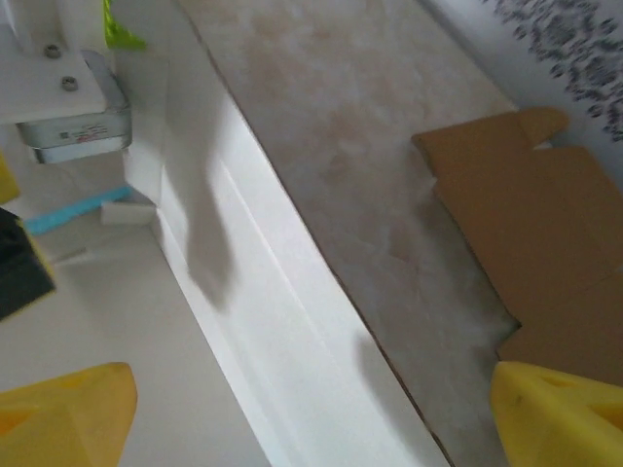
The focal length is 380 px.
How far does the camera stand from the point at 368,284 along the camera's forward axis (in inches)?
12.24

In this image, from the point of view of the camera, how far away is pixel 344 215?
0.328 meters

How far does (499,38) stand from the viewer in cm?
44.3

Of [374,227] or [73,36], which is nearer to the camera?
[73,36]

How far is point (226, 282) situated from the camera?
0.211m

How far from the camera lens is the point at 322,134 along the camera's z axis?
0.353m

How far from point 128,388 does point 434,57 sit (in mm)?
459

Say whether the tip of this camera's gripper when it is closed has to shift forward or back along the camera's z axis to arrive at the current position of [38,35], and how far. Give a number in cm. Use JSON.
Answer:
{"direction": "forward", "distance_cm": 5.7}

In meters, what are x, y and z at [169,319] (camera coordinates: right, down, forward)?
(-0.097, 0.056, 0.261)

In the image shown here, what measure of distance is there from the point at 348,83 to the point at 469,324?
25.6cm

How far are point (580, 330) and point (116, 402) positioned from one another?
0.392 meters

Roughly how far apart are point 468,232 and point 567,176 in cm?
15.2

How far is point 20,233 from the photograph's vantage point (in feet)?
0.528

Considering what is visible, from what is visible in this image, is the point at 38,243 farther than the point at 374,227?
No

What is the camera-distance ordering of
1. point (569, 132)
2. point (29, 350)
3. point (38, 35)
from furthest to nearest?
1. point (569, 132)
2. point (29, 350)
3. point (38, 35)

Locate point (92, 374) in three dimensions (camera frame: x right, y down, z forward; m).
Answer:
(-0.048, 0.030, 0.083)

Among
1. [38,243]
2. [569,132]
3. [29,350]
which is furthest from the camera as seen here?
[569,132]

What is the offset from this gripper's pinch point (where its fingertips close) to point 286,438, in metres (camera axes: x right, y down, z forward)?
(-0.015, 0.078, 0.121)

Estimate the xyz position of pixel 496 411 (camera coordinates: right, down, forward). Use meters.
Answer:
(0.044, 0.041, 0.091)

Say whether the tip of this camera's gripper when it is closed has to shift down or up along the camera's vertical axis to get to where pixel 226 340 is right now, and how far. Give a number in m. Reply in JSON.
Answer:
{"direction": "down", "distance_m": 0.029}

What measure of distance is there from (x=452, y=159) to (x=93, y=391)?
0.370 m

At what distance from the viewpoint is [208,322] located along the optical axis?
25.1 centimetres

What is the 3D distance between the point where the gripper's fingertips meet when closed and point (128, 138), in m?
0.147

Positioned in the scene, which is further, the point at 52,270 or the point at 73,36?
the point at 52,270

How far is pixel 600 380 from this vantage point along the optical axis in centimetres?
33.3

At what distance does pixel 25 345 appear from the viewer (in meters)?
0.234

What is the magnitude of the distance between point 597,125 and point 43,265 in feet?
1.689
